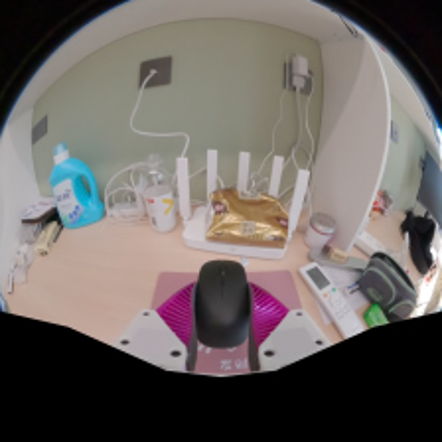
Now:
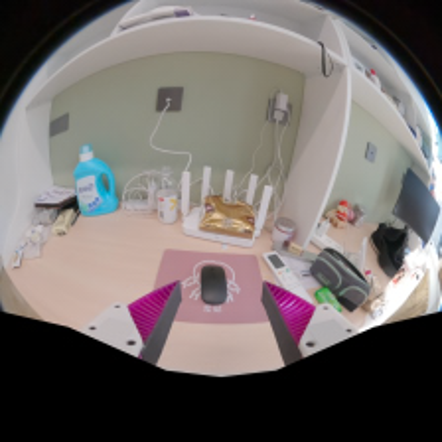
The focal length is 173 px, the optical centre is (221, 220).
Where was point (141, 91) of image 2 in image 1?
[120, 71]
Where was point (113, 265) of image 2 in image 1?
[94, 297]
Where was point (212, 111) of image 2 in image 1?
[211, 79]
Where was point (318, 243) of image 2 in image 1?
[361, 244]
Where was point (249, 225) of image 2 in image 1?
[280, 230]
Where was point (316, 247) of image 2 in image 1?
[359, 250]
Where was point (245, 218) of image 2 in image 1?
[274, 219]
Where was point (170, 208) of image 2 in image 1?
[165, 211]
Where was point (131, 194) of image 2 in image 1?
[115, 197]
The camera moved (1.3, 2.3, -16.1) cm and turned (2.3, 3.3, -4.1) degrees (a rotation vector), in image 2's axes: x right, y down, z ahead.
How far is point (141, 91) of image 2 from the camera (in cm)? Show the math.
Match in image 1: (120, 71)
Lens distortion: too large to triangulate
Estimated depth ≈ 42.0 cm
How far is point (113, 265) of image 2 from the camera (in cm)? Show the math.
Match in image 1: (94, 297)
Lens distortion: too large to triangulate
Estimated depth ≈ 38.2 cm
